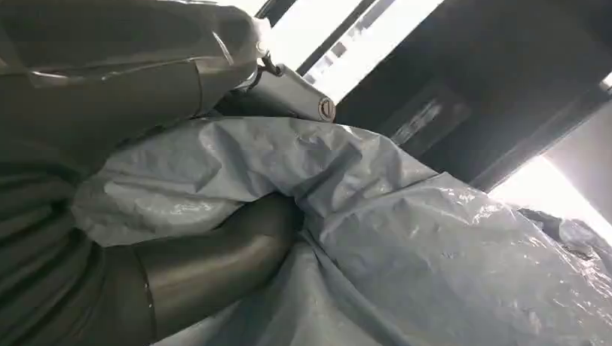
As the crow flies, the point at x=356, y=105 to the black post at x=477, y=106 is 12 cm.
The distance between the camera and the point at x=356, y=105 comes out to 34 cm.
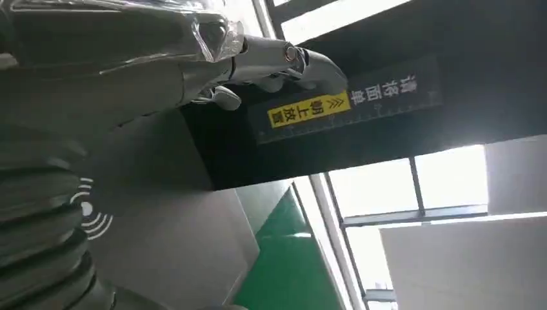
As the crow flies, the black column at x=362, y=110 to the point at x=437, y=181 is 295 cm.
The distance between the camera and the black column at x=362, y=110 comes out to 30 cm.
